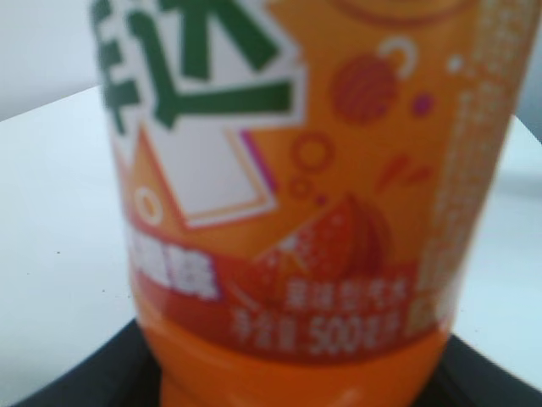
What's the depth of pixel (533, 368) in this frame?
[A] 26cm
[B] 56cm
A
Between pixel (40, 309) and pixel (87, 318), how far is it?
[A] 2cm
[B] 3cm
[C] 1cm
B
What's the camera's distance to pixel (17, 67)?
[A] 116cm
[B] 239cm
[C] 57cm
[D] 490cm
C
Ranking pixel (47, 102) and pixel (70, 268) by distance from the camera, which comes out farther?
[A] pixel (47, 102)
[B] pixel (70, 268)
A
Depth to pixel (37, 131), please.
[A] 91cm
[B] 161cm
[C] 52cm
C
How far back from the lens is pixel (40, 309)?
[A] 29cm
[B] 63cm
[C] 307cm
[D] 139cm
A
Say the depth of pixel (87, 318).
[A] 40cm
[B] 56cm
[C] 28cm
C
